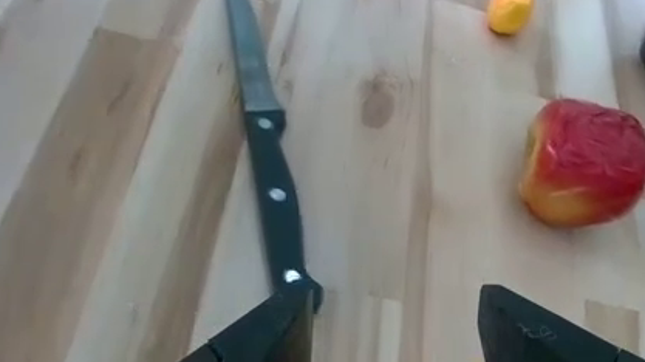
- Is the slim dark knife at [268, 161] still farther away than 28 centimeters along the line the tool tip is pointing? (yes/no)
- no
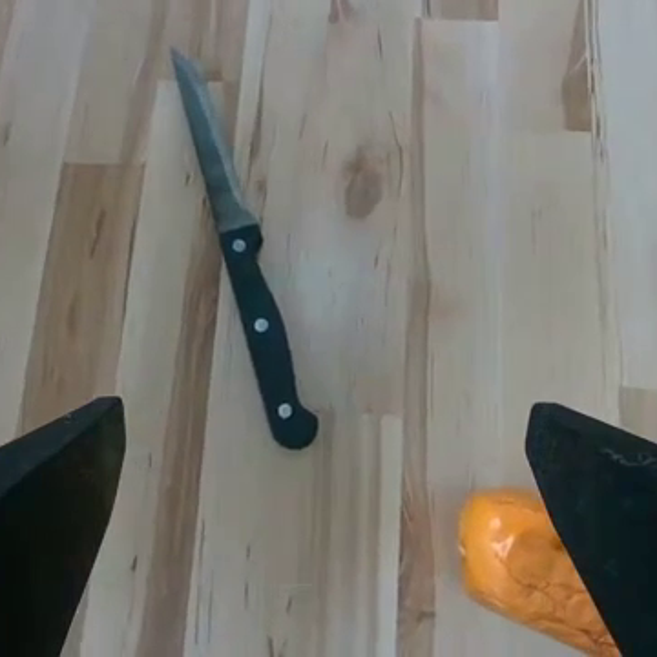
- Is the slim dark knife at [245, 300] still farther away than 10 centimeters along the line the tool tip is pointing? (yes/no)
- yes
